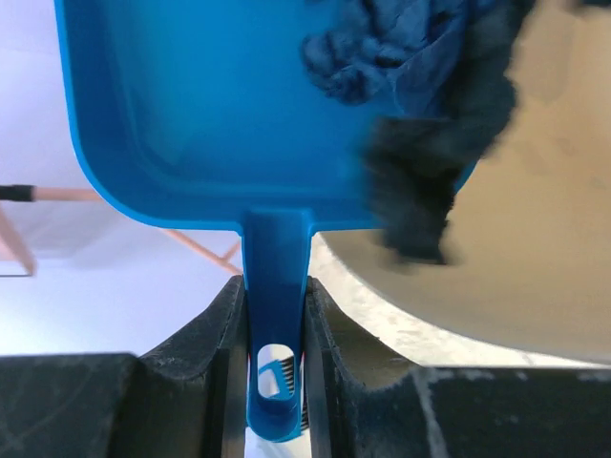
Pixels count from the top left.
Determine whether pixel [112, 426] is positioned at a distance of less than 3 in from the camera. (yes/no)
Yes.

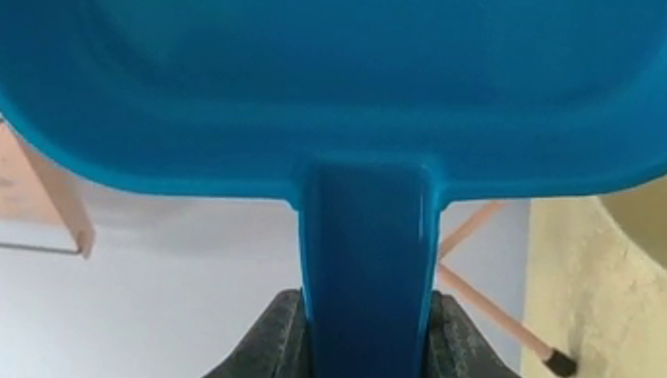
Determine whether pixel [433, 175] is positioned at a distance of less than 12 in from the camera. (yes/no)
Yes.

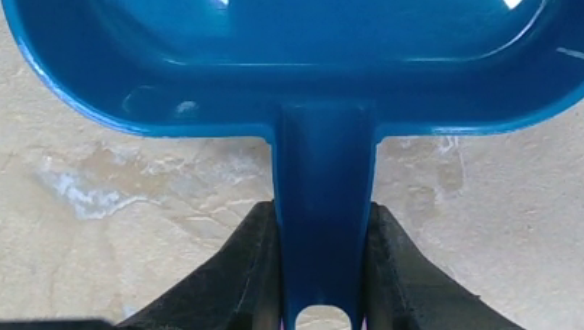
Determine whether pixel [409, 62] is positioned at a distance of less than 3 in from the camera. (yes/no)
No.

